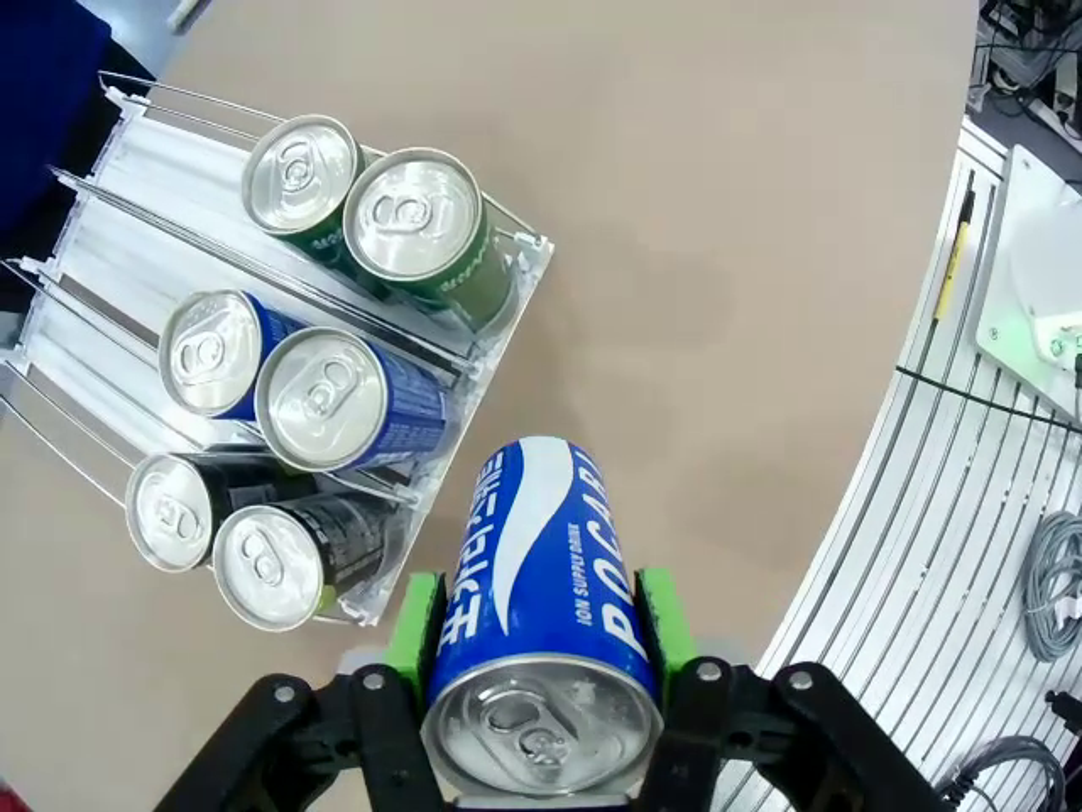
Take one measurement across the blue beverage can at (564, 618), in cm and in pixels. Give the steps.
Real size ≈ 4.1 cm
Edge pixels: (449, 607), (638, 625)
Apparent size = √((638 − 449)² + (625 − 607)²) = 190 px
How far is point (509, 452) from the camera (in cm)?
20.2
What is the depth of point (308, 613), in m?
0.222
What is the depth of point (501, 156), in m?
0.354
